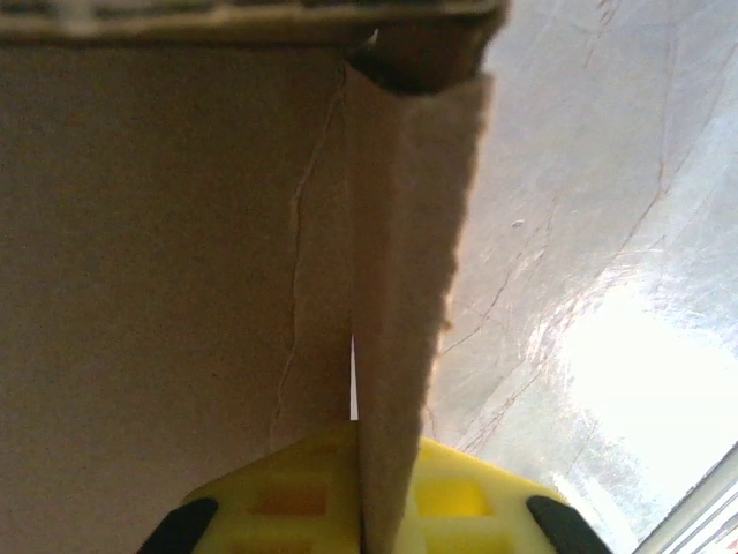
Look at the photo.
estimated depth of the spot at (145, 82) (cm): 7.0
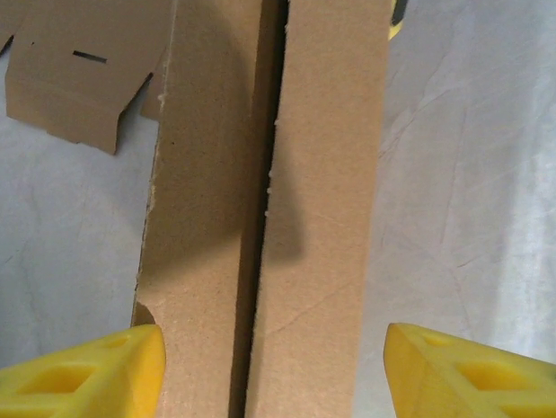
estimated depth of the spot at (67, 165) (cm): 32.0
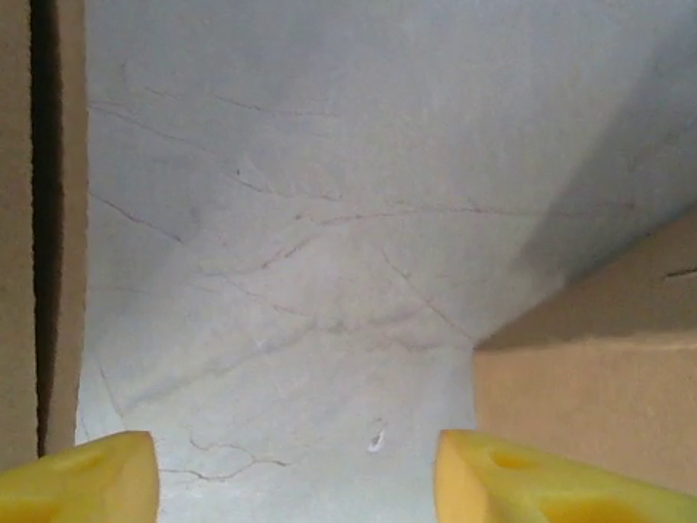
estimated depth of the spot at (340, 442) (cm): 21.1
